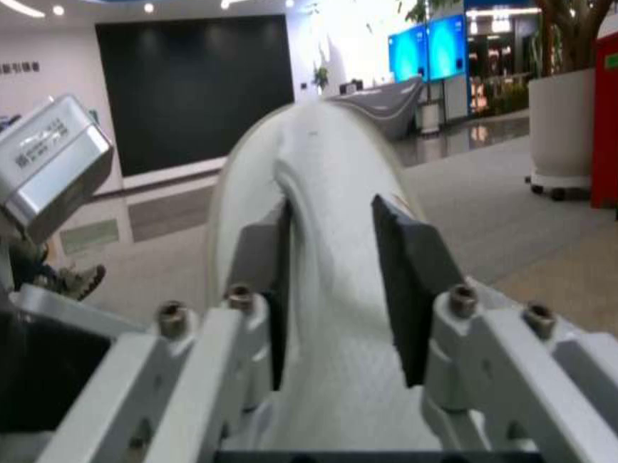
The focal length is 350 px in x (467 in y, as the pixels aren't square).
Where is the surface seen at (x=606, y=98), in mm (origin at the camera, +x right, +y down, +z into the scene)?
(1288, -432, 1460)

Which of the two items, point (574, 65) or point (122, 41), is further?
point (122, 41)

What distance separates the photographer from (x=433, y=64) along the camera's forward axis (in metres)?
5.897

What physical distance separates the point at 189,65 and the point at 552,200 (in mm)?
5271

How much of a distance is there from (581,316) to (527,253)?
0.415 m

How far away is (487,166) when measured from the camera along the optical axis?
2.874m

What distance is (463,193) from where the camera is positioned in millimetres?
2248

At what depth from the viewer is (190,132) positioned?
17.973ft

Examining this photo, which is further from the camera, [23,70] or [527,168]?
[23,70]

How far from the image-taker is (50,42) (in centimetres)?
518.1

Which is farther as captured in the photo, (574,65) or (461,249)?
(574,65)

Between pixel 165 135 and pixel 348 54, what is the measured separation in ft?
11.090

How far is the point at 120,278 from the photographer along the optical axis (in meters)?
1.954

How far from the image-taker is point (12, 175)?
4.61 inches

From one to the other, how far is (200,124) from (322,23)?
2.629 m

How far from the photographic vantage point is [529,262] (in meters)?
1.196

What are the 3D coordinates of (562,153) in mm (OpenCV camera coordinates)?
(1273, -294, 1697)
